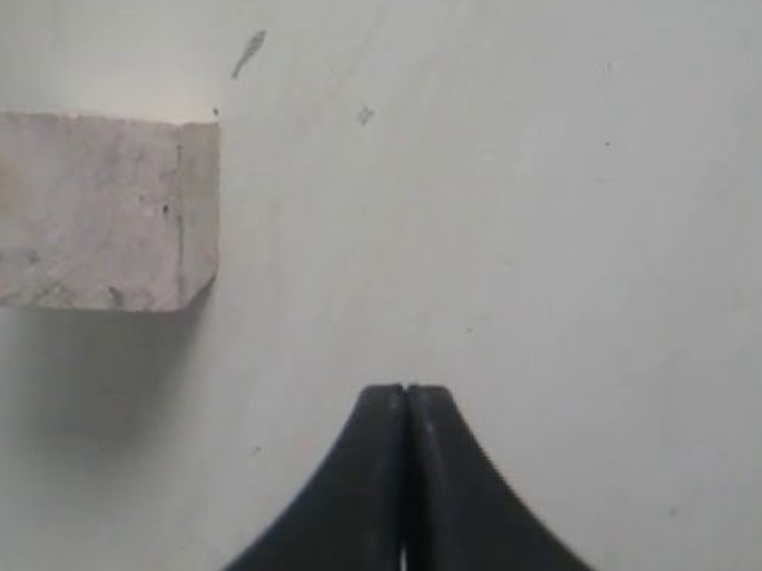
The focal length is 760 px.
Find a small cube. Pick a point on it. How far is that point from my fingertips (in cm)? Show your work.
Where the fingertips would meet: pixel (414, 442), depth ≈ 12.0 cm
Small cube: pixel (101, 204), depth ≈ 15.3 cm
Ahead = object depth − fingertip depth = 15.3 − 12.0 = 3.3 cm
Right of the fingertips ≈ -6.2 cm
Down from the fingertips ≈ -3.9 cm
Total distance = √(ahead² + right² + down²) = √(3.3² + (-6.2)² + (-3.9)²) = 8.0 cm
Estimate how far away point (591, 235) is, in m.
0.200
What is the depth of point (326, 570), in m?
0.069
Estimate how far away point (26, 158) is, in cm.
15.1
